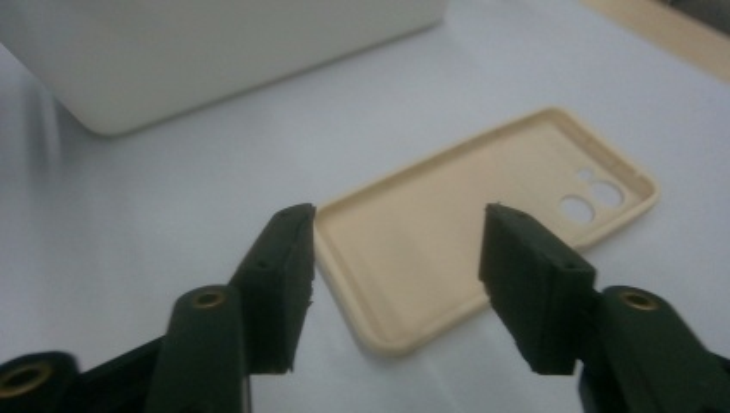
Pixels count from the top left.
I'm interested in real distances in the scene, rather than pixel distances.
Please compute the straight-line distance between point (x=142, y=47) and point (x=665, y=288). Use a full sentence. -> In the real scene, point (x=142, y=47) and point (x=665, y=288) are separated by 28.0 cm, point to point.
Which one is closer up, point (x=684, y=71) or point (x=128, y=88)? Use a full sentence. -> Checking point (x=684, y=71) against point (x=128, y=88), the one with less depth is point (x=128, y=88).
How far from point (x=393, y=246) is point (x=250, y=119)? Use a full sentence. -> Taking depth into account, point (x=250, y=119) and point (x=393, y=246) are 12.6 cm apart.
